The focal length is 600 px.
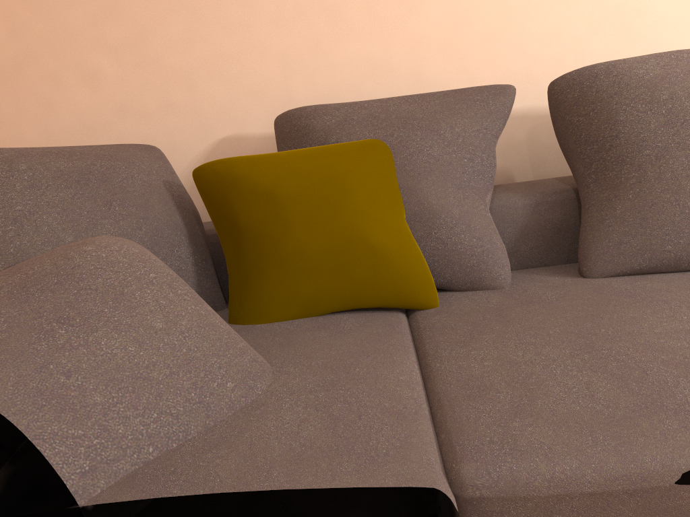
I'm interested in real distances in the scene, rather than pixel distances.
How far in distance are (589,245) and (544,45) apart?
2.80ft

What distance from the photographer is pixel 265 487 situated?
87cm

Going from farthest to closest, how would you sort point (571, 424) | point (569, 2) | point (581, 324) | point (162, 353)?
point (569, 2)
point (581, 324)
point (162, 353)
point (571, 424)

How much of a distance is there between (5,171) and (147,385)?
2.56ft

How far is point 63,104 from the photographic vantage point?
2157 millimetres

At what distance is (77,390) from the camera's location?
0.94 metres

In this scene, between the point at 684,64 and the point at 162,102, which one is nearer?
the point at 684,64

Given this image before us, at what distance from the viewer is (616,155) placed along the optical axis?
1591 mm

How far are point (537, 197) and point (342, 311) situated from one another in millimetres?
686

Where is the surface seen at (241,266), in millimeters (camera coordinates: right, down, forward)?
(-272, 22, 1573)

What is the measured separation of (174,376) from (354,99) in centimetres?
138

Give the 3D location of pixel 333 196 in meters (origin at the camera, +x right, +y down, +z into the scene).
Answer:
(-0.03, -0.16, 1.54)

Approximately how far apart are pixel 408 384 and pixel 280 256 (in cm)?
51

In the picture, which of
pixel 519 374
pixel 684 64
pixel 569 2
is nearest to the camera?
pixel 519 374

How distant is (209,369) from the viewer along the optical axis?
3.58ft

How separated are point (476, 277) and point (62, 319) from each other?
1037mm

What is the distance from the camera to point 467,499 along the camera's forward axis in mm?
891

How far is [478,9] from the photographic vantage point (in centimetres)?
205

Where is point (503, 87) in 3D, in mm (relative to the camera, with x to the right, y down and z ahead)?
(478, -519, 1808)

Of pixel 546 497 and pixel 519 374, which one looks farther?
pixel 519 374

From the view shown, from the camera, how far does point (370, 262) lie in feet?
4.99

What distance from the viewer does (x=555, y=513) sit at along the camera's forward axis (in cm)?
89

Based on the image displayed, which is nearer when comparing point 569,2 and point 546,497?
point 546,497
